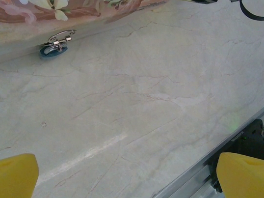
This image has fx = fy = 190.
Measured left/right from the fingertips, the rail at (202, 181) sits 5 inches right.
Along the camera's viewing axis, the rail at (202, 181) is 13 inches out.
